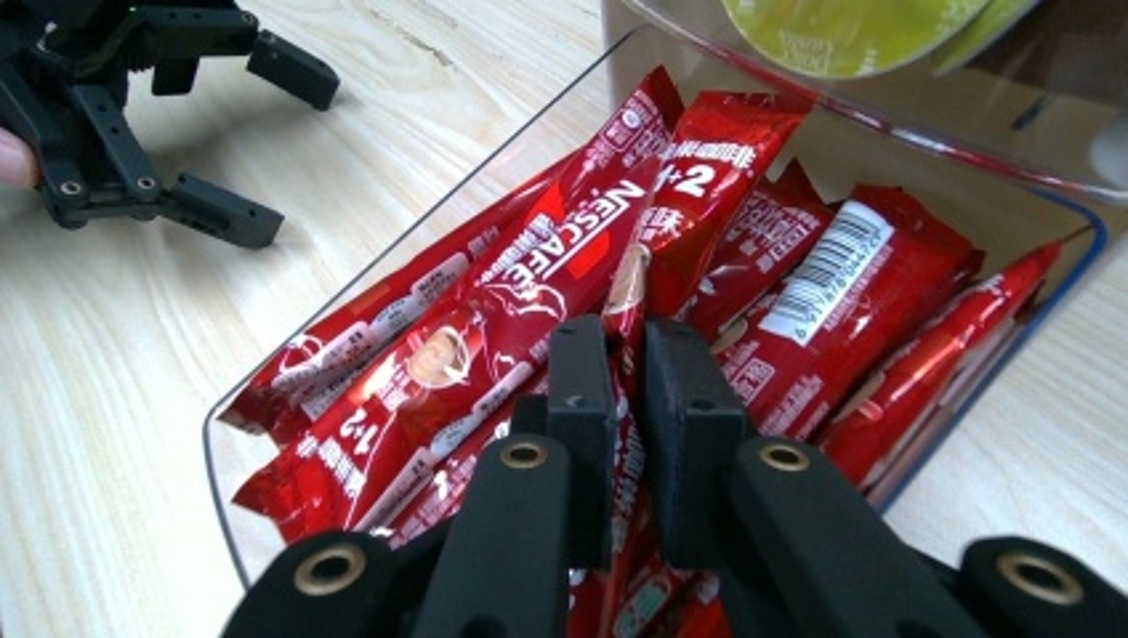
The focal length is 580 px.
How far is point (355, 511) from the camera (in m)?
0.117
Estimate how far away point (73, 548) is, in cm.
19.0
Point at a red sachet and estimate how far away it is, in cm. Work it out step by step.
Pixel: (889, 261)
Edge pixels: (794, 273), (884, 353)
Span in the image = sqrt((884 - 794)^2 + (353 - 273)^2) = 120 px
Real span ≈ 2.3 cm
Distance = focal length * real span / span in the image = 580 * 2.3 / 120 = 11.1 cm
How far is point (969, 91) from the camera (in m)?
0.096
